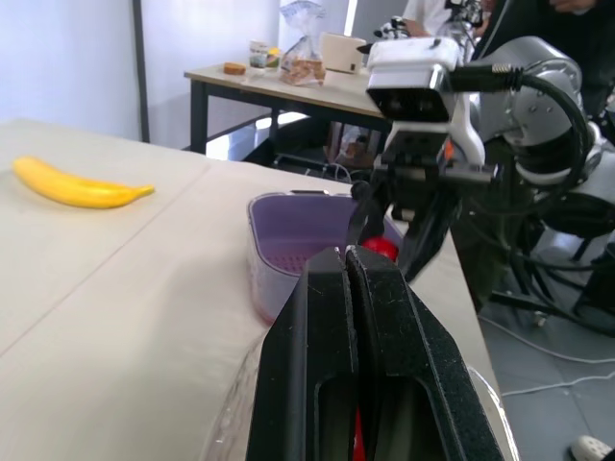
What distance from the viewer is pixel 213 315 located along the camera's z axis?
34.5cm

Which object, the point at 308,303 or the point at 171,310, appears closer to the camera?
the point at 308,303

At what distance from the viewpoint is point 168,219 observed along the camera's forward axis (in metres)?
0.476

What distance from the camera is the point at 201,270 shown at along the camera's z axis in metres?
0.399

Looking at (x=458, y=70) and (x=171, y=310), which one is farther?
(x=171, y=310)

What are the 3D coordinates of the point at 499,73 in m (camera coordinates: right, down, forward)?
(0.095, -0.078, 0.186)

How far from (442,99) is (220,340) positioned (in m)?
0.250

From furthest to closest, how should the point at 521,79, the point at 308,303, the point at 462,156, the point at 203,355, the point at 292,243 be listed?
1. the point at 292,243
2. the point at 203,355
3. the point at 462,156
4. the point at 521,79
5. the point at 308,303

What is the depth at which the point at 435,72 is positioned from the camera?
0.625ft

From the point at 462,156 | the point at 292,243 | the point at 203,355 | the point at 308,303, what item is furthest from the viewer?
the point at 292,243

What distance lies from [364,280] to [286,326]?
0.056 ft

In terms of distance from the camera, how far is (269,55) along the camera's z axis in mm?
1432

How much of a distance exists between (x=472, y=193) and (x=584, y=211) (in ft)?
0.570

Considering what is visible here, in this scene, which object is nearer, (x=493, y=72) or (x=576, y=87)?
(x=493, y=72)

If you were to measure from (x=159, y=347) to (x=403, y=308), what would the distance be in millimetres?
289

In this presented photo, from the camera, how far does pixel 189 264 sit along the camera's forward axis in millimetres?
404

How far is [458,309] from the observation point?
411 millimetres

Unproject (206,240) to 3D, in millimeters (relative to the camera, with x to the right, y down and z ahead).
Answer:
(-121, 12, 447)

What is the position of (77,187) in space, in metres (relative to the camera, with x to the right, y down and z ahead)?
(-0.284, -0.052, 0.461)

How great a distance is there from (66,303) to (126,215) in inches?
6.43

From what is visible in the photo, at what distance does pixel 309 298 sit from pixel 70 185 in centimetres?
49.5

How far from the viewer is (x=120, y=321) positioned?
324 mm

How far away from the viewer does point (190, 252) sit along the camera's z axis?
42.3 centimetres
